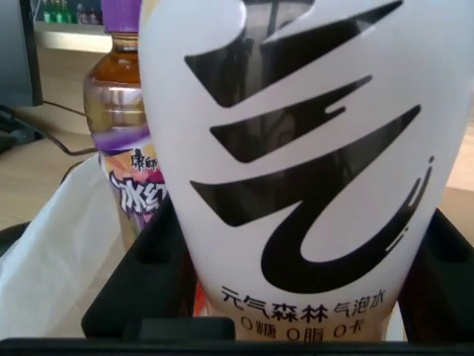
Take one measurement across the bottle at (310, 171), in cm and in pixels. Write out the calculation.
Physical size ≈ 6.0 cm
Opposite edges: (163, 171), (450, 171)
Size in the image = 450 - 163 = 287 px
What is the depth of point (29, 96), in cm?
36.1
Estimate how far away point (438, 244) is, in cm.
8.8
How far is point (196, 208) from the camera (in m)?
0.07
